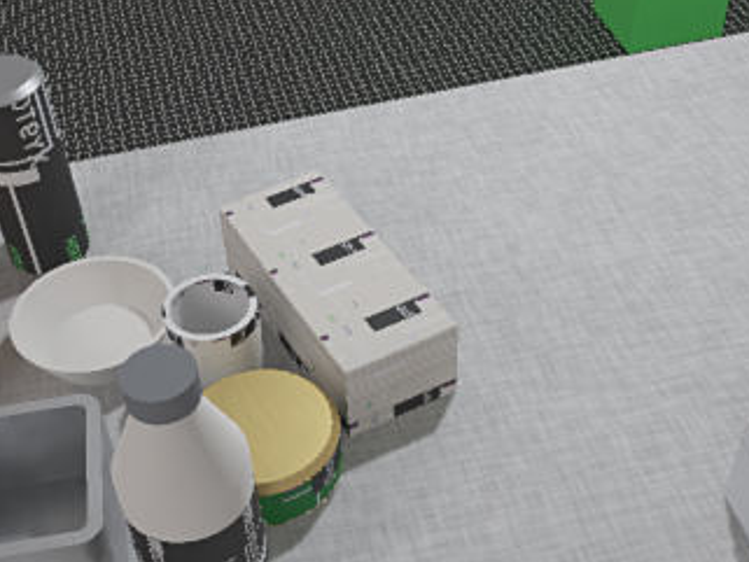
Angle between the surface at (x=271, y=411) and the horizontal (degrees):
0
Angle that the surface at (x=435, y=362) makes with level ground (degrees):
90
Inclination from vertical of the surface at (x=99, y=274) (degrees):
29
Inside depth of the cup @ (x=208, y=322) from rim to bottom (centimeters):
5.3
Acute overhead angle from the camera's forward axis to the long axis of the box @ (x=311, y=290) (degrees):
28
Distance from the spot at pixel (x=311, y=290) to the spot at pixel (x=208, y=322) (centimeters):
6.8
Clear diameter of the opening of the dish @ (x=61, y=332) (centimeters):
9.1
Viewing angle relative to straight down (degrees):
48
